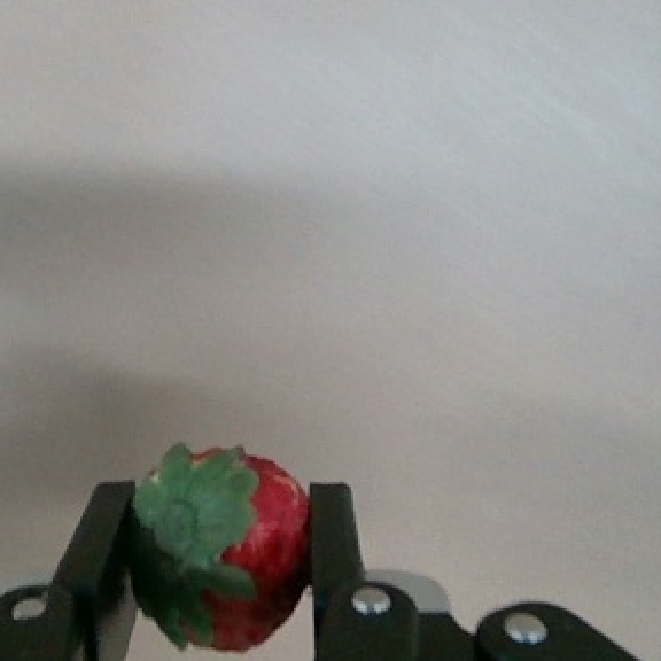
1. Please tell me the depth of the strawberry as seen from the camera.
~13.2 cm.
2. What would you say the width of the strawberry is?
~2.7 cm.
